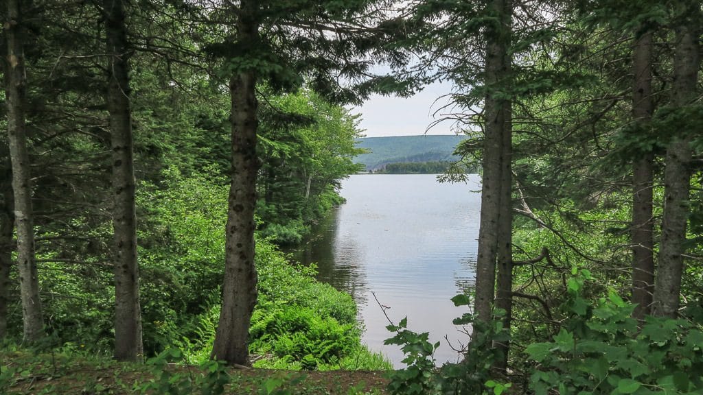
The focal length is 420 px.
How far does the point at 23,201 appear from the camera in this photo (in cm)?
557

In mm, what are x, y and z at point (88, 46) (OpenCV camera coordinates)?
(-3863, -2211, 6137)

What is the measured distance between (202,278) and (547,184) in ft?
31.3

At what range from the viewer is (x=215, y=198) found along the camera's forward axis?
14250 millimetres

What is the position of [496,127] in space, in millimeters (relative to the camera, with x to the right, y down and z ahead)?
(1809, -868, 5211)

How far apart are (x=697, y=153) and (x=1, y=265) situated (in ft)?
31.6

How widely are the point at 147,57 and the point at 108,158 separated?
1.91m

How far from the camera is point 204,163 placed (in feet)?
68.7

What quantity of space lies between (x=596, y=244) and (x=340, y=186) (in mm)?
38327

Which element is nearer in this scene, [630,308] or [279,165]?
[630,308]

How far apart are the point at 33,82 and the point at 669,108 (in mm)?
7892

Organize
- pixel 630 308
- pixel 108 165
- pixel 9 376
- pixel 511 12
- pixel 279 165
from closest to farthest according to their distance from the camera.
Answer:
pixel 630 308
pixel 9 376
pixel 511 12
pixel 108 165
pixel 279 165

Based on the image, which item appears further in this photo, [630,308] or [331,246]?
[331,246]

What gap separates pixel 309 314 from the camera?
1054cm

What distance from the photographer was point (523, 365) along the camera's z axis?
450cm

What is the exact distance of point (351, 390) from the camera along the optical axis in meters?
4.32

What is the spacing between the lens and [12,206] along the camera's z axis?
21.9 feet

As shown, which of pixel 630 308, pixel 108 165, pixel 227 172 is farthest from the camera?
pixel 227 172

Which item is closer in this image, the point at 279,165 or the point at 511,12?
the point at 511,12

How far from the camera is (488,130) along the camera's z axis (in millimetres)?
5254

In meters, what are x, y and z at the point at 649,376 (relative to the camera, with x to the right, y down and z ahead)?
(1.48, 0.89, 2.08)

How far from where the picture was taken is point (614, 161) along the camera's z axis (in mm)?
3373

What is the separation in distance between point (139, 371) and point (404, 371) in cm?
350
